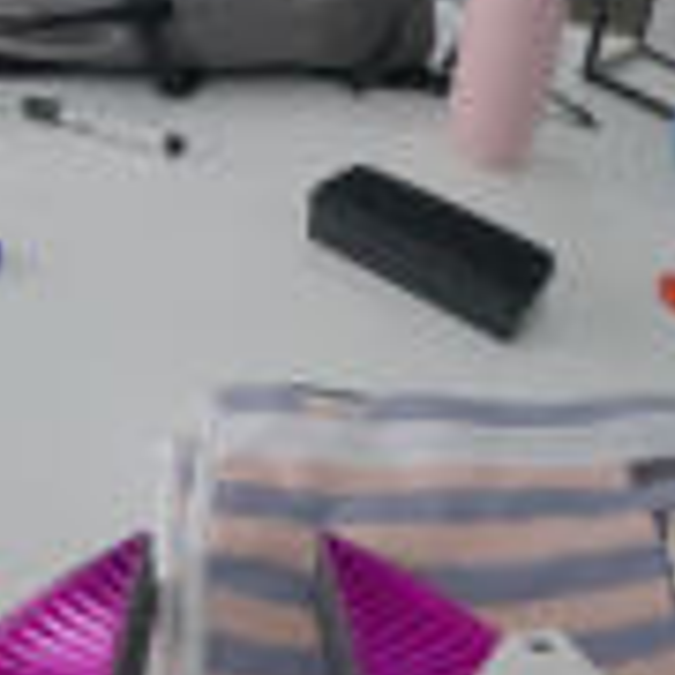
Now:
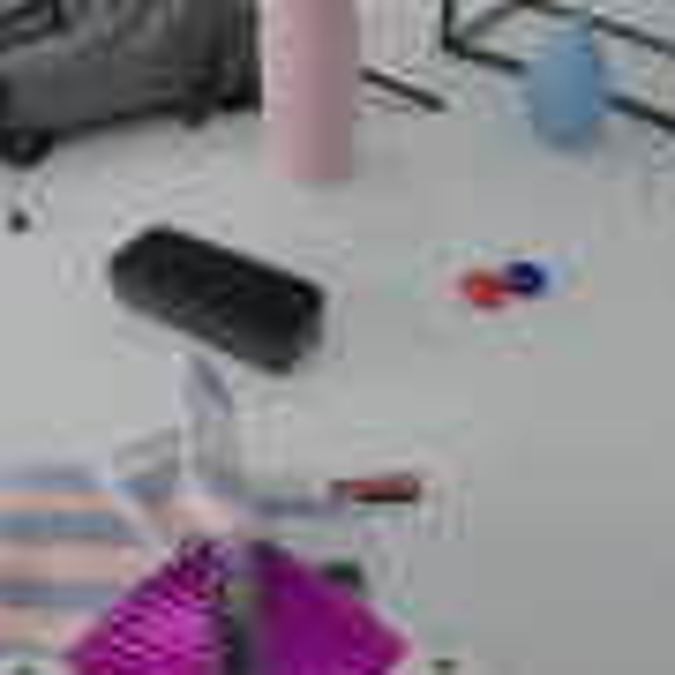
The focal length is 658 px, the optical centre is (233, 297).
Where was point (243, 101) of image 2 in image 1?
[409, 80]
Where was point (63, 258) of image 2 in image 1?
[232, 187]
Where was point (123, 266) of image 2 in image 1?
[329, 198]
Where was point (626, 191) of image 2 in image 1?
out of view
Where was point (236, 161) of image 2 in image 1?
[407, 132]
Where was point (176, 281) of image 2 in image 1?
[399, 222]
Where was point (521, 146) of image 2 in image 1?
[672, 175]
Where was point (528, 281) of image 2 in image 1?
out of view
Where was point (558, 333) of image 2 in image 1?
out of view
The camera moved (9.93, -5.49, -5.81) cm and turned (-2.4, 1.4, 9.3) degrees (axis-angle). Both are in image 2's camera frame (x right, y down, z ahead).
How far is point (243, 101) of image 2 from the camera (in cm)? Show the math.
Match in image 1: (409, 80)
Lens distortion: too large to triangulate
Depth by eye ≈ 62.7 cm
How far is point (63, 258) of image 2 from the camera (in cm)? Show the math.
Match in image 1: (232, 187)
Lens distortion: small
Without the rotation = (232, 187) rotated by (2.4, -1.4, -9.3) degrees = (196, 161)
Disparity in x = 196 − 63 = 133 px
Pixels from centre = 196 − 233 = -37 px
Depth = (focal length × move right − pixels from centre × move ahead) / disparity = (658 × 9.93 − (-37) × (-5.81)) / 133 = (6533.94 − 214.97) / 133 = 6318.97 / 133 = 47.5 cm
